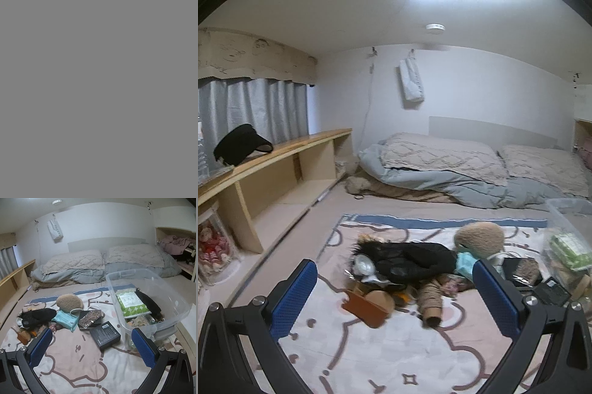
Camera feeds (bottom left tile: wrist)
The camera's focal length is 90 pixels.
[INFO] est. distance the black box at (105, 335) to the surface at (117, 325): 116 millimeters.
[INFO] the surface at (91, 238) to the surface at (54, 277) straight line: 721 millimeters.
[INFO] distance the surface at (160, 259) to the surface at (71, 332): 1109 millimeters.
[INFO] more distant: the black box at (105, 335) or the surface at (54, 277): The surface at (54, 277).
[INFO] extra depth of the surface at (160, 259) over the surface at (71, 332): 388 millimeters.
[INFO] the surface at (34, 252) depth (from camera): 1045 millimeters.
